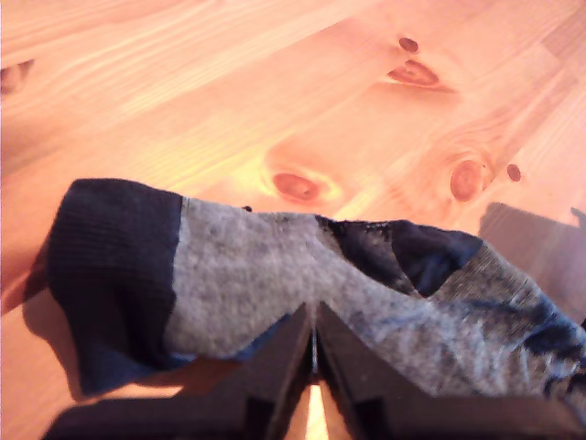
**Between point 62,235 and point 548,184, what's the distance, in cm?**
It's about 27.5 cm.

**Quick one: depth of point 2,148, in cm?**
Around 17.1 cm.

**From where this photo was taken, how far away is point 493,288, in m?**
0.182 m, roughly.

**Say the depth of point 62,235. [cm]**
The camera is 13.6 cm from point 62,235.

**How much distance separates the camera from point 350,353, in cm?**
Point 350,353 sits about 9.6 cm away.

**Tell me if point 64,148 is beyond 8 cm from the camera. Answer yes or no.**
Yes.

